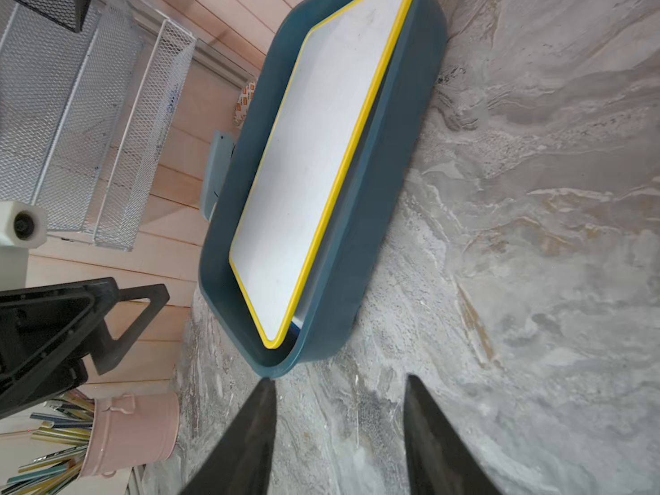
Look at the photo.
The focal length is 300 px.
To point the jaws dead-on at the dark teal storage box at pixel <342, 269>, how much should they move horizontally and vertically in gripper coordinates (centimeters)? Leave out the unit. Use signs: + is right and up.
[-0.1, -4.4]

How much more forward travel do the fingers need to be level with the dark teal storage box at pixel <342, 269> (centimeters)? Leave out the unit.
12.6

